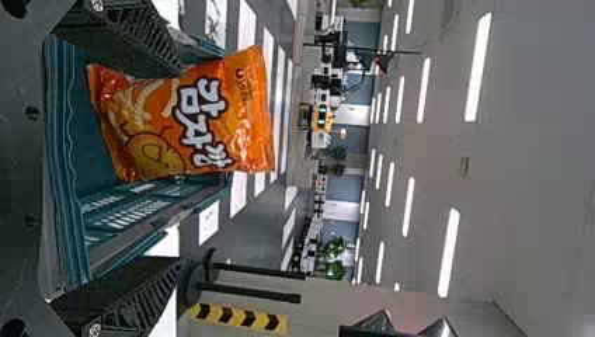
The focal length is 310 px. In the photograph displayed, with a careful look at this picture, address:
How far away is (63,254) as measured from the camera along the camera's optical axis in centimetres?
18.8

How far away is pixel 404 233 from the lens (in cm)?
638.9

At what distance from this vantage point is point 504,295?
272.5 centimetres

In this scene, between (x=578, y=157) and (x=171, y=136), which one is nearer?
(x=171, y=136)

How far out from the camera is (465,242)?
11.835 ft

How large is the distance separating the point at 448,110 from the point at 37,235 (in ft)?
16.931

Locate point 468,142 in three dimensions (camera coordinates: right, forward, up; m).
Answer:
(2.136, 3.796, 0.309)

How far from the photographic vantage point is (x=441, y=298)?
2.895m

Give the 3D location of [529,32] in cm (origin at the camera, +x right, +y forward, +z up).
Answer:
(210.5, 273.4, 121.8)

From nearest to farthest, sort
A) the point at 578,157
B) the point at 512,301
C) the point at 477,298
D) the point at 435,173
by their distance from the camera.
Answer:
the point at 578,157
the point at 512,301
the point at 477,298
the point at 435,173

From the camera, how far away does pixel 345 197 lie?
1275.2cm

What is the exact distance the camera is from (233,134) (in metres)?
0.392

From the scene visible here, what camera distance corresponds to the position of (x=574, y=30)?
2217 mm

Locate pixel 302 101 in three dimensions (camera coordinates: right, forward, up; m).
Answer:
(0.117, 7.511, 1.611)

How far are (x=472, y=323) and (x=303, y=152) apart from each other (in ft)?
20.032

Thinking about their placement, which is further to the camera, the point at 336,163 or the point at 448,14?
the point at 336,163

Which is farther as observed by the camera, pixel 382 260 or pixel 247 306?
pixel 382 260

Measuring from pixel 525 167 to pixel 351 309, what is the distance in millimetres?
1942

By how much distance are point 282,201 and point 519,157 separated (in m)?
4.531

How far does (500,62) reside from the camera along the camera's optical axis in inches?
125.76

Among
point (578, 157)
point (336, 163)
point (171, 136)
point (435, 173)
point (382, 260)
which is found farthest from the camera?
point (336, 163)

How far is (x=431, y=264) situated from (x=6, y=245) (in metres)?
5.249

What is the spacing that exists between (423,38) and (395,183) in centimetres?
346.2
